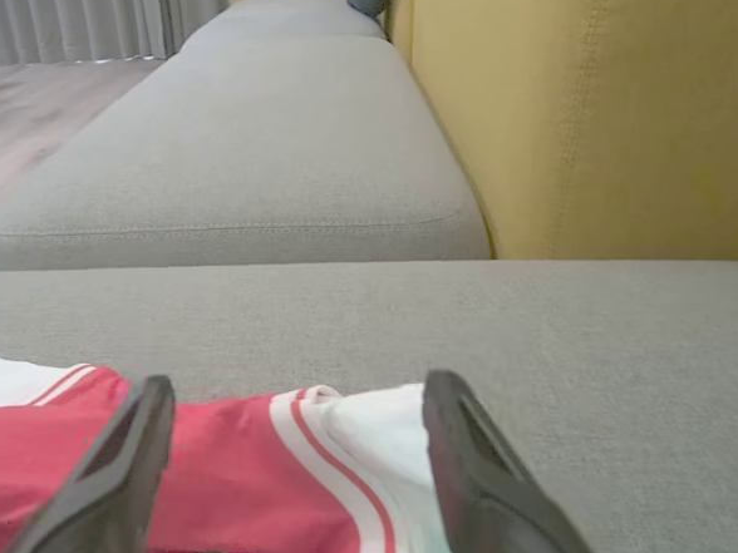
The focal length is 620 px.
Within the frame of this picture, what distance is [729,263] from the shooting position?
487 millimetres

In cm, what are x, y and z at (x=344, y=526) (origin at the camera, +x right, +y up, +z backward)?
(-0.8, -8.6, -20.6)

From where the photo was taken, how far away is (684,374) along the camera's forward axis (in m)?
0.332

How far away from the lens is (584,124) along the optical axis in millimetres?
544

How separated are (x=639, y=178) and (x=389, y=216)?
22.0 centimetres

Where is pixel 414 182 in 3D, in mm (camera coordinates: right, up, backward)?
(46, 99, -686)

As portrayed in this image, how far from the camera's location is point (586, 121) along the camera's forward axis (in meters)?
0.543

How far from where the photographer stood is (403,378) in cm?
31.4

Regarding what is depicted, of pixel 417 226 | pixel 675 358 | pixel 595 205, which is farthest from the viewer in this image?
pixel 417 226

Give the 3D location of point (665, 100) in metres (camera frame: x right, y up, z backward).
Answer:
(0.227, 0.134, -0.524)

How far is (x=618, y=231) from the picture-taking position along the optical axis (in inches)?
22.62

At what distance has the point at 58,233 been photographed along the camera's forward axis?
0.609 m

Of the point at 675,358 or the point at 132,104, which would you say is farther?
the point at 132,104

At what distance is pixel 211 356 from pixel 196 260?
1.012 feet

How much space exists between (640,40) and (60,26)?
12.514ft

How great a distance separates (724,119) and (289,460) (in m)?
0.478

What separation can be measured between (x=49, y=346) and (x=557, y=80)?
0.448m

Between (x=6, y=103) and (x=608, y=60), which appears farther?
(x=6, y=103)

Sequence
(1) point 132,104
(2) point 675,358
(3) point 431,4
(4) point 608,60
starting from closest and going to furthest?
1. (2) point 675,358
2. (4) point 608,60
3. (1) point 132,104
4. (3) point 431,4

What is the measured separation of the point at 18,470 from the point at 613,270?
40.2 centimetres

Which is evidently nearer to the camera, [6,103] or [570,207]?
[570,207]

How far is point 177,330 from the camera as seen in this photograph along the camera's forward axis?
1.175 ft

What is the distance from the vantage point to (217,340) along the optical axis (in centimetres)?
34.7
